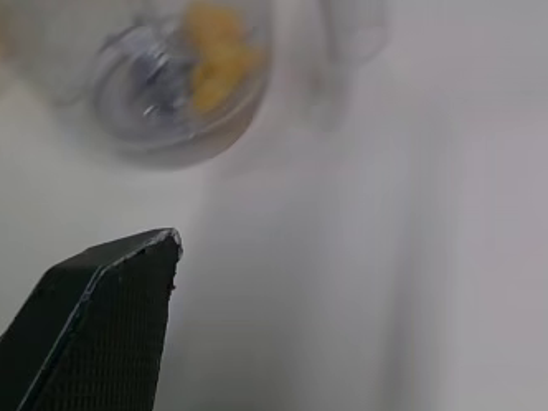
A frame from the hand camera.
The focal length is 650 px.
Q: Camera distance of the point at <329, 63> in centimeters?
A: 30.7 cm
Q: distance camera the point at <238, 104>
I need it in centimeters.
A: 30.0 cm
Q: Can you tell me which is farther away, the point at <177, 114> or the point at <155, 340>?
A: the point at <177, 114>
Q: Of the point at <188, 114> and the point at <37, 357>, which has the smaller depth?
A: the point at <37, 357>
